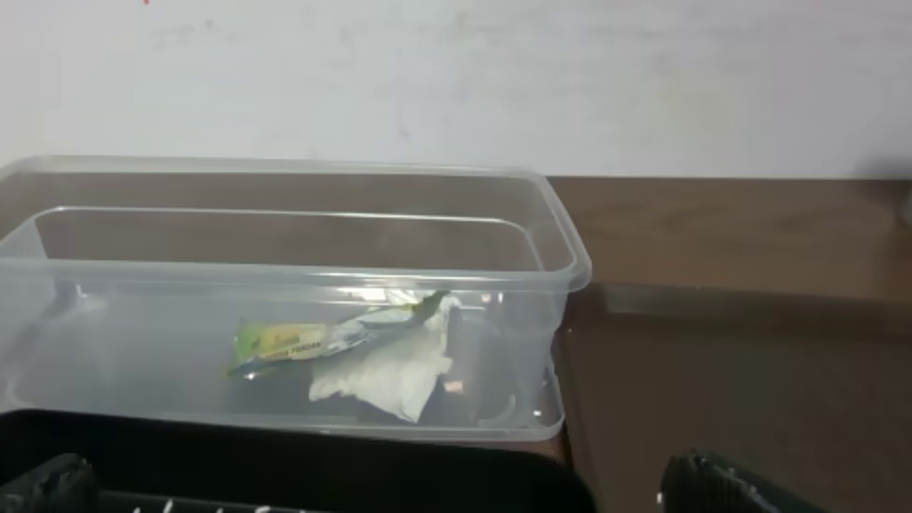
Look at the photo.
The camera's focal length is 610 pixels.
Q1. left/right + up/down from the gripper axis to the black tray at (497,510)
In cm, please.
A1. right by 5 cm and down by 14 cm

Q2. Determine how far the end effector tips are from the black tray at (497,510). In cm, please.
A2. 20 cm

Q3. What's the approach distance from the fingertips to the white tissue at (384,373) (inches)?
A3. 7 in

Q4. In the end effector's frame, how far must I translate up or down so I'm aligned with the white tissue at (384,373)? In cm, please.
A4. down by 11 cm

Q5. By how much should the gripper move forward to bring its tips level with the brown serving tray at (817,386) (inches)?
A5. 8 in

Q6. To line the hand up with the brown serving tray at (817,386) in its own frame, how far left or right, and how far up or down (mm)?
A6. right by 254 mm and down by 143 mm

